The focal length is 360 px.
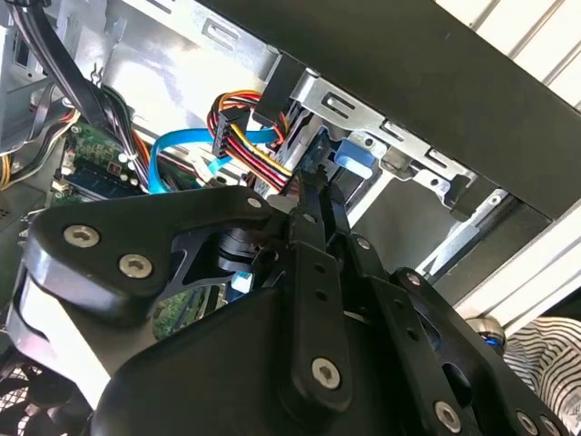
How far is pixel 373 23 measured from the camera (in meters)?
0.112

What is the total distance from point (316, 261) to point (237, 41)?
0.077m

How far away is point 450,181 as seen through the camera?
157 mm

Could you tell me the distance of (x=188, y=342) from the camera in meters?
0.067

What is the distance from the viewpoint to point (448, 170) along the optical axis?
0.144m

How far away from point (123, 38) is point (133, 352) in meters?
0.280

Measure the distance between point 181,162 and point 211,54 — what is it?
88mm

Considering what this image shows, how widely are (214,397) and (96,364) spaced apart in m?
0.023

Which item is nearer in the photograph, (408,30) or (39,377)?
(408,30)

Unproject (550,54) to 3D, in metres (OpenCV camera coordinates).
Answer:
(0.205, -0.126, 0.279)

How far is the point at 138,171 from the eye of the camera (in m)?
0.254

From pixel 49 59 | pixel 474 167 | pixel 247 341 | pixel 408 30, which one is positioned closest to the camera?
pixel 247 341

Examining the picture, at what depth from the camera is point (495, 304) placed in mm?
418

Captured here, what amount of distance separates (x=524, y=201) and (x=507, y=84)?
0.050 m

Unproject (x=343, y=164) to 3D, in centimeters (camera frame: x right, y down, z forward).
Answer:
(2.3, -2.1, 15.1)

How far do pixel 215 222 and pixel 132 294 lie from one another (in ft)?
0.117

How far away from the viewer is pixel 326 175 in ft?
0.537

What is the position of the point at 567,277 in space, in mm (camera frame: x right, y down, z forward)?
(307, 69, 392)

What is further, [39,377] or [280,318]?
[39,377]

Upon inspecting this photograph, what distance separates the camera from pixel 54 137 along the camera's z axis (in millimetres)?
293

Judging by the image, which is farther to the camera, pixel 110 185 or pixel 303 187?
pixel 110 185

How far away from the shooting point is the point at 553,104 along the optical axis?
124 mm

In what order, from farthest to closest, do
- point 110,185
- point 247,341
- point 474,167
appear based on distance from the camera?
point 110,185 → point 474,167 → point 247,341
